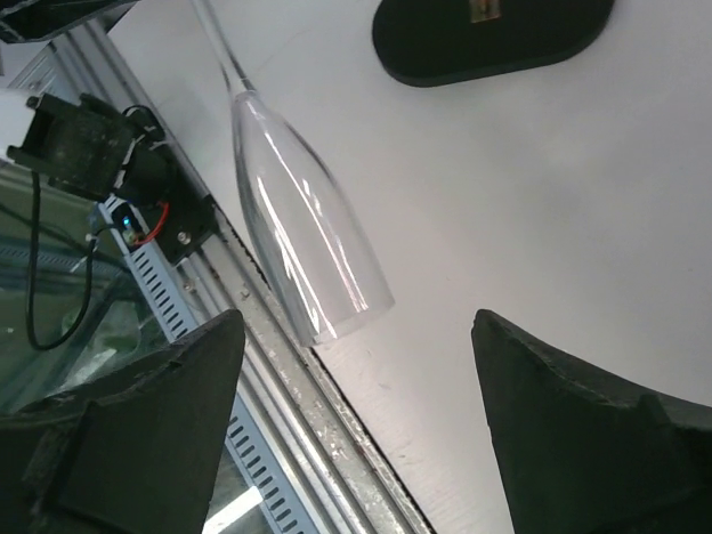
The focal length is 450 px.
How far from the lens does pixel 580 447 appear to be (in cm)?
7.7

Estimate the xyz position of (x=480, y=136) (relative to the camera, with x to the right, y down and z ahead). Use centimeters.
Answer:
(11.5, -12.0, 40.8)

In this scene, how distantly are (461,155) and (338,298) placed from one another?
24.8 cm

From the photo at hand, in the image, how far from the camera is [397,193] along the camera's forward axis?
1.394 ft

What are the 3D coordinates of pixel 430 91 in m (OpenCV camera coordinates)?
(0.072, -0.170, 0.430)

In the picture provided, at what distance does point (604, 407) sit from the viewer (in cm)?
7.1

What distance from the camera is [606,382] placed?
8.7cm

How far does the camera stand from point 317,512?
15.79 inches

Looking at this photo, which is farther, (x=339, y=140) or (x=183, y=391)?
(x=339, y=140)

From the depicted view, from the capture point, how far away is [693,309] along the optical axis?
0.34 meters

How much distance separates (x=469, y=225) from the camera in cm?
39.9

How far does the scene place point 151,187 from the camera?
475 mm

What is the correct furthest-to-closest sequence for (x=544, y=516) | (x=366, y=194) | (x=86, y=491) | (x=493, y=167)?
(x=366, y=194), (x=493, y=167), (x=544, y=516), (x=86, y=491)

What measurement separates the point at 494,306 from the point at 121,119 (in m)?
0.38

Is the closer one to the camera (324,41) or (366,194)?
(366,194)

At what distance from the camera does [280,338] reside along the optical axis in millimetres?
441

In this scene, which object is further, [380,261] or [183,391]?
[380,261]

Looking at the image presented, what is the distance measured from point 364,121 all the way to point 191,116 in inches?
8.53

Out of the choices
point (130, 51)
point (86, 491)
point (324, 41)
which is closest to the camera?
point (86, 491)

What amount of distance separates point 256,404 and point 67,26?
336mm

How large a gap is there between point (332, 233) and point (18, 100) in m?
0.34

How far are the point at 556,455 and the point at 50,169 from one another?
1.433ft

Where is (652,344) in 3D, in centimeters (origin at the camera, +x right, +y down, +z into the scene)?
(23.0, 6.0, 34.0)
